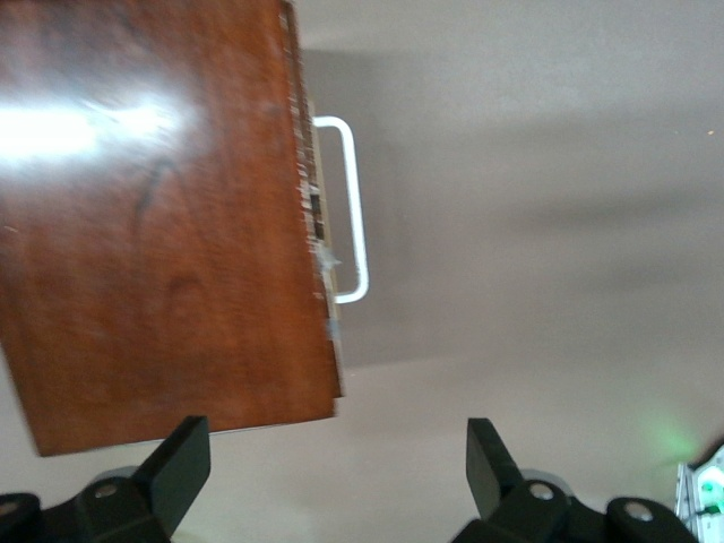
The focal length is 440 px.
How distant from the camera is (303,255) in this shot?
1.128 feet

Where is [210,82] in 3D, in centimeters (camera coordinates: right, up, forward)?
(-11.0, 13.8, 30.9)

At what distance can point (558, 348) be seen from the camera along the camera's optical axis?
617 mm

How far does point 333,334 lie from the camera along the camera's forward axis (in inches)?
14.54

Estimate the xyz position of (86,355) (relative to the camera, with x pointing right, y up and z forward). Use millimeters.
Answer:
(-226, -64, 352)

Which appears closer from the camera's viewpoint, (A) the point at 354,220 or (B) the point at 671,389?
(A) the point at 354,220

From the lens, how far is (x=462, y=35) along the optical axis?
0.511 metres

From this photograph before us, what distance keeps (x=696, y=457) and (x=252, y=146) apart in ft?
2.603

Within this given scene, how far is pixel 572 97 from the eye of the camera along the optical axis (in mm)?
538

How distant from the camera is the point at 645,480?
2.237 feet

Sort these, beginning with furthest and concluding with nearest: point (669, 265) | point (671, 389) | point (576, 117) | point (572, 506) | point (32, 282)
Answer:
point (671, 389), point (669, 265), point (576, 117), point (32, 282), point (572, 506)

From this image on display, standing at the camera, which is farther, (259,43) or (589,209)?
(589,209)

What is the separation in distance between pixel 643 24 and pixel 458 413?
54.9 cm

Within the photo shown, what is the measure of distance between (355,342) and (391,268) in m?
0.112

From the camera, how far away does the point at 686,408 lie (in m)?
0.656

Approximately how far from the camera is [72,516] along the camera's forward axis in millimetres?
100

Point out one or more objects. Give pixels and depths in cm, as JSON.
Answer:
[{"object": "handle", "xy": [354, 210], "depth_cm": 55.2}]

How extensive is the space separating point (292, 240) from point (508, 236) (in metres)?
0.339
